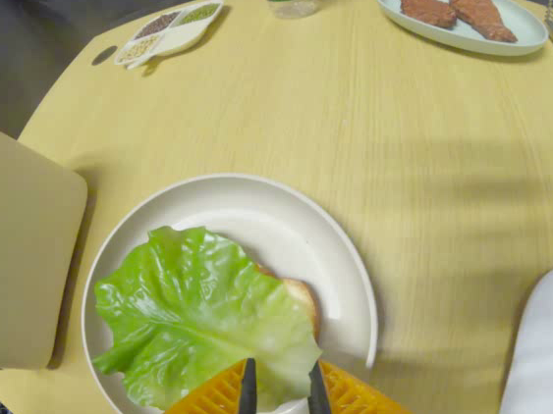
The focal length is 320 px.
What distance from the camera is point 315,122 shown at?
259mm

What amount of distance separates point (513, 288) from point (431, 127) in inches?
5.98

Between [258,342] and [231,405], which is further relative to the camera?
[258,342]

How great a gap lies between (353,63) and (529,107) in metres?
0.177

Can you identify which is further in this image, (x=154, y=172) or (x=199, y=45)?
(x=199, y=45)

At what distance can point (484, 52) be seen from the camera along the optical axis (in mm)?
238

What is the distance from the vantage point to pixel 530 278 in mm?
158

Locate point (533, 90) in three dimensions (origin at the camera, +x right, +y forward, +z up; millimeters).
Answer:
(249, 220, 143)

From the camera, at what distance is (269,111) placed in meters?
0.278

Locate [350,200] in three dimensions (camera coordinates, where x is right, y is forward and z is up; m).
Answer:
(0.051, 0.218, 0.006)

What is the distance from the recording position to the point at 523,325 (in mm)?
135

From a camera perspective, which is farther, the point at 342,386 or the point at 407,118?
the point at 407,118

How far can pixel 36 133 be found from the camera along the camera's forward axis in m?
0.434

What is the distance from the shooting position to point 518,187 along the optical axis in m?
0.189

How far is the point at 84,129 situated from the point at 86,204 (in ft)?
0.501

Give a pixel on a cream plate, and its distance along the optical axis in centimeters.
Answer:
(325, 219), 18.0 centimeters

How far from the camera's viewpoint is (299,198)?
0.189m

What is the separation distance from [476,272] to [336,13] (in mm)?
373

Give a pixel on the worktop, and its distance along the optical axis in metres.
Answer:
(432, 170), 0.213 metres

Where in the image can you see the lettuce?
[201, 318]
